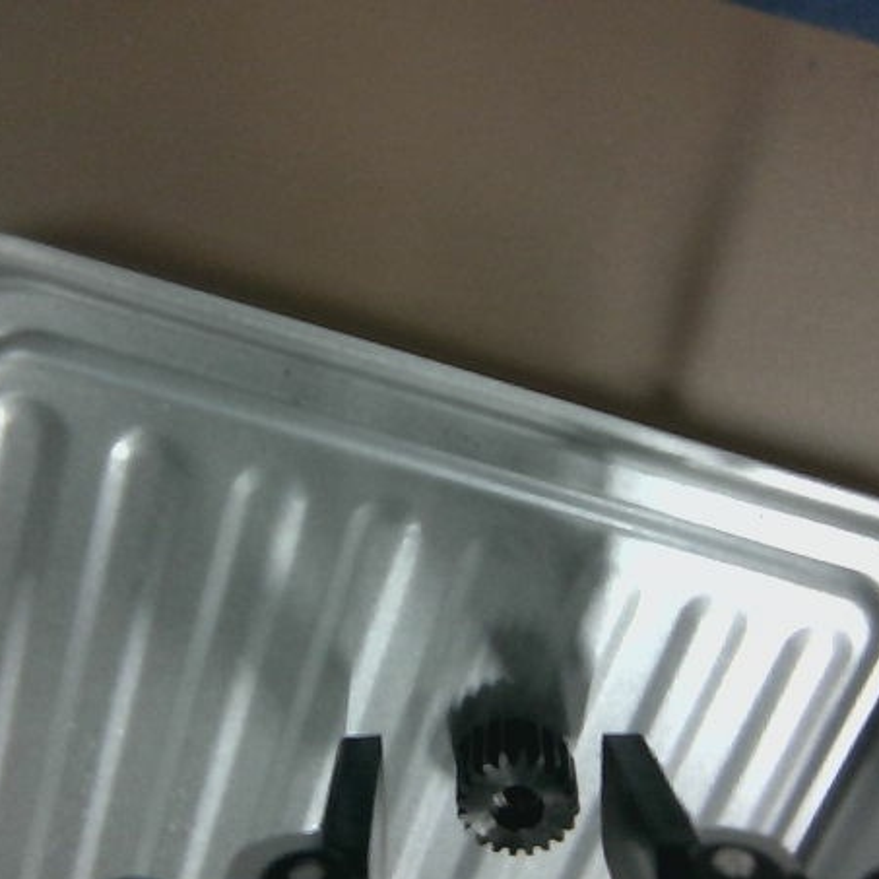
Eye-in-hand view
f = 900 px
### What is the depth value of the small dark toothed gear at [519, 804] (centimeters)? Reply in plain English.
Seen from the camera, the small dark toothed gear at [519, 804] lies at a depth of 15.6cm.

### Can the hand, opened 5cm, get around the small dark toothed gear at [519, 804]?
yes

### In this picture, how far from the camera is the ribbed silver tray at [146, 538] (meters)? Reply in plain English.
The ribbed silver tray at [146, 538] appears at a camera distance of 0.150m.

